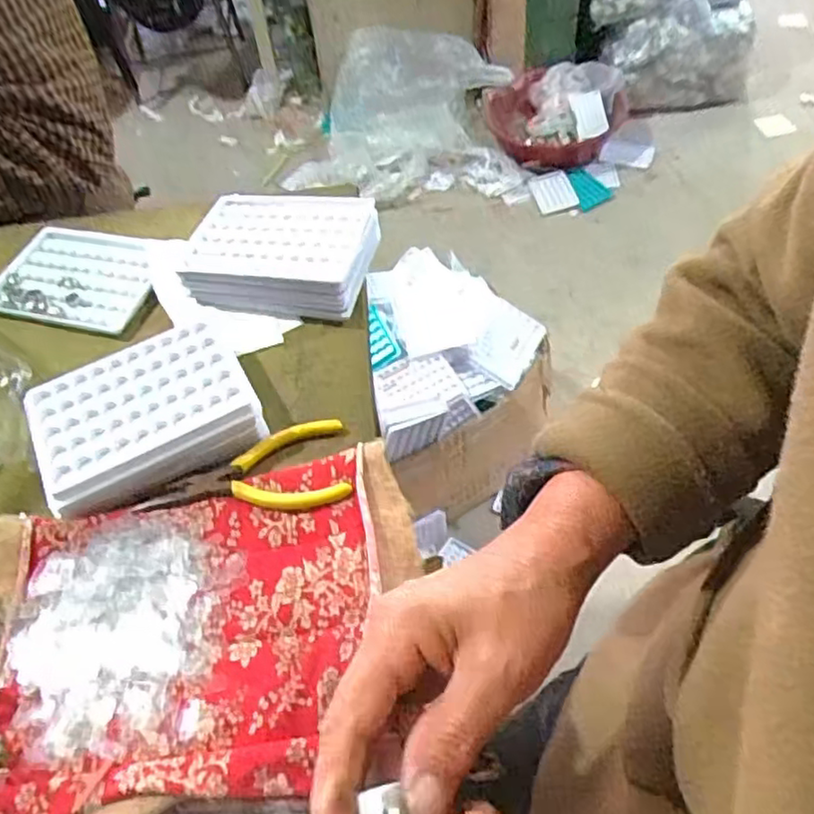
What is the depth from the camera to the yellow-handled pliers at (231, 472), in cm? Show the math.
Edge pixels: (132, 509), (344, 427)
True size across the view ≈ 13.3 cm
Apparent size = √((344 − 132)² + (509 − 427)²) = 227 px
Focal length ≈ 670 px
Distance = focal length × true size / apparent size = 670 × 13.3 / 227 = 39.3 cm
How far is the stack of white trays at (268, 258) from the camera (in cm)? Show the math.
Edge pixels: (185, 250), (372, 260)
True size across the view ≈ 14.0 cm
Apparent size = √((372 − 185)² + (260 − 250)²) = 187 px
Distance = focal length × true size / apparent size = 670 × 14.0 / 187 = 50.2 cm
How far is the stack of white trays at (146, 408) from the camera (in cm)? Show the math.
Edge pixels: (37, 467), (248, 378)
True size across the view ≈ 14.1 cm
Apparent size = √((248 − 37)² + (467 − 378)²) = 229 px
Distance = focal length × true size / apparent size = 670 × 14.1 / 229 = 41.3 cm
